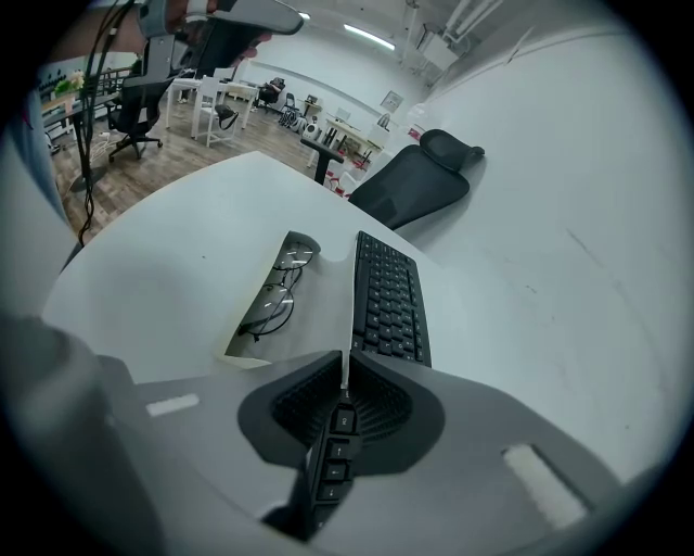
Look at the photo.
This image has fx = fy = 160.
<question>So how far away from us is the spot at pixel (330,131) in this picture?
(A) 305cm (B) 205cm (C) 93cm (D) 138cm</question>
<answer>(A)</answer>
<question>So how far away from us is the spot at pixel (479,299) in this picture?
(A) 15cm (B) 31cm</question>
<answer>(B)</answer>
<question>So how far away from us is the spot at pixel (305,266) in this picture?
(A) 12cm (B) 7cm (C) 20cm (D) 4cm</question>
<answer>(C)</answer>
